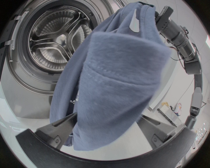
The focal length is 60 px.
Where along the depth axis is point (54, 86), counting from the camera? I'd say 19.2cm.
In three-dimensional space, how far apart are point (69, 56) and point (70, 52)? Looks like 3.2cm.
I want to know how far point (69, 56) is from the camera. I'd estimate 39.0cm.
